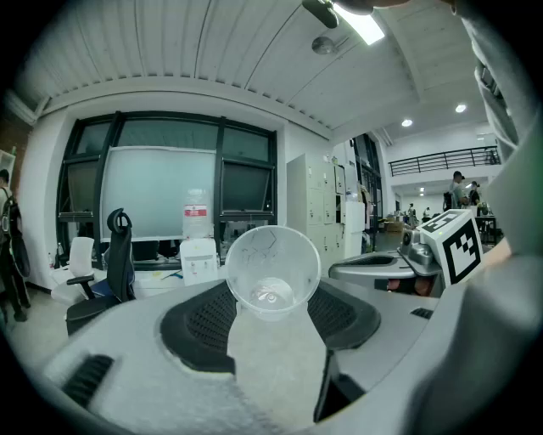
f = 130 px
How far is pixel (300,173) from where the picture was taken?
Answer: around 157.9 cm
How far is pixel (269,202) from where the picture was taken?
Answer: around 216.9 cm
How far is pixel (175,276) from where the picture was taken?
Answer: around 118.1 cm
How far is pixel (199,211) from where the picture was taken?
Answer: around 102.0 cm
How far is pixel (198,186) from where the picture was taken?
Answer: around 158.4 cm
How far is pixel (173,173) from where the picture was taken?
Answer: around 141.0 cm
